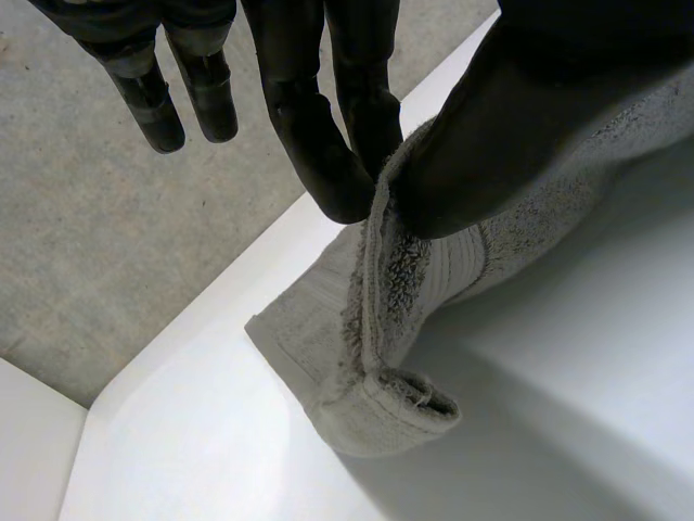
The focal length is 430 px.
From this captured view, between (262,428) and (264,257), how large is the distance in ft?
1.068

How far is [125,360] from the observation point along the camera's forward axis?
67.4cm

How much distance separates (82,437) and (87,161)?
0.381m

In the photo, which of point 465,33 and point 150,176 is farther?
point 465,33

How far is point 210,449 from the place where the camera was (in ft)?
1.140

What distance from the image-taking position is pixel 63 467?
51.6 cm

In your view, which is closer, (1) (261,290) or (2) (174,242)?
(1) (261,290)

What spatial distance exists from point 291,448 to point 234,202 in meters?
0.482

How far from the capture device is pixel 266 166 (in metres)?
0.697

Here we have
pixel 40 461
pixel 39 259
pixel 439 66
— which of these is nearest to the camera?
pixel 40 461

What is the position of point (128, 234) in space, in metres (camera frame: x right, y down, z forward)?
(-0.331, -0.044, 0.638)

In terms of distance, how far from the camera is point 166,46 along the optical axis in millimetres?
601

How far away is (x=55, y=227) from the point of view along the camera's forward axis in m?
0.598

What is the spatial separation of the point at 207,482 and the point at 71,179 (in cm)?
48.4

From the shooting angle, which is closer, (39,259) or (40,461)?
(40,461)

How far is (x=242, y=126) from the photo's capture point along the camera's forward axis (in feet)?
2.190

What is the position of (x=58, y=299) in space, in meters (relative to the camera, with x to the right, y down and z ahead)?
(-0.426, 0.051, 0.620)

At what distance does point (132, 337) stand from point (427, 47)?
0.707 m

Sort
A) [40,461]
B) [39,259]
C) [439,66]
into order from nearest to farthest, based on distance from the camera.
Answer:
[40,461] → [39,259] → [439,66]

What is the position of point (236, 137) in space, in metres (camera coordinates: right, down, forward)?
(-0.175, -0.200, 0.669)

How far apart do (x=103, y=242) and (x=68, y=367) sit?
7.96 inches

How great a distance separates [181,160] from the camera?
64.4cm

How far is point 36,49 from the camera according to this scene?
1.789 ft
